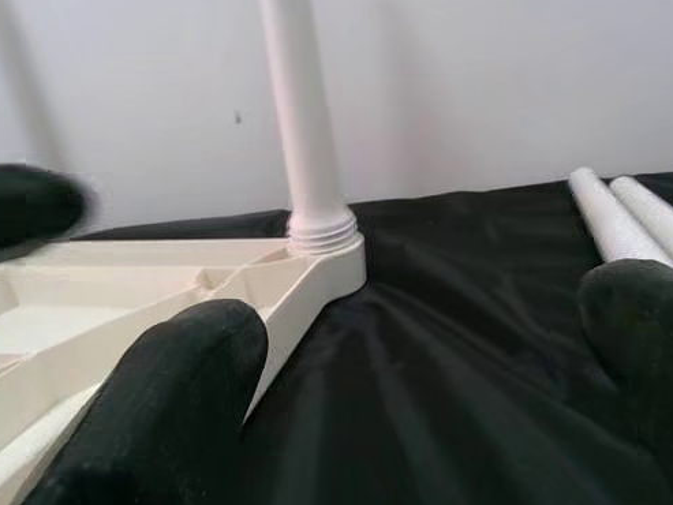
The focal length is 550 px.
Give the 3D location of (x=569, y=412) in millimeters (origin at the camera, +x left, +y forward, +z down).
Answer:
(-107, 245, 73)

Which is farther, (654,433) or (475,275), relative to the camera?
(475,275)

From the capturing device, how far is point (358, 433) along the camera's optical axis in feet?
0.849

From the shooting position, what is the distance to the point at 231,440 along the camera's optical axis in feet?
0.278

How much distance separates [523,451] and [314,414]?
0.104 m

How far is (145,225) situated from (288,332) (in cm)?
33.1

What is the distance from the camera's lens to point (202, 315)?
88 mm

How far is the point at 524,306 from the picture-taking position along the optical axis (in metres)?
0.348

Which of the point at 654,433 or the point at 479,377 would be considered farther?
the point at 479,377

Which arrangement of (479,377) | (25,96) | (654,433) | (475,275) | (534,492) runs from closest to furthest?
(654,433)
(534,492)
(479,377)
(475,275)
(25,96)

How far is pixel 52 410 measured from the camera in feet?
0.967

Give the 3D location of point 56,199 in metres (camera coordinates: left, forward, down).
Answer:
(0.071, 0.146, -0.013)

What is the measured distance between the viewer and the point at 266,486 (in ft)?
0.756

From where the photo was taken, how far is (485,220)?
526mm

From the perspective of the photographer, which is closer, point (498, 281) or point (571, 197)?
point (498, 281)

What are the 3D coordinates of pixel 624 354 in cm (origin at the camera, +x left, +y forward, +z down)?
(-4.6, 8.4, 1.6)

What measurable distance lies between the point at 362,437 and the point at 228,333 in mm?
187

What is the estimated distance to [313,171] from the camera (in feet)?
1.239

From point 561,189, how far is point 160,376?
53.8cm

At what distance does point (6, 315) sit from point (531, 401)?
395mm

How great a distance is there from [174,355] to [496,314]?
295mm

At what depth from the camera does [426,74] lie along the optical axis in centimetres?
52.4

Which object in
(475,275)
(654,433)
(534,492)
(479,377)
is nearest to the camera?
(654,433)
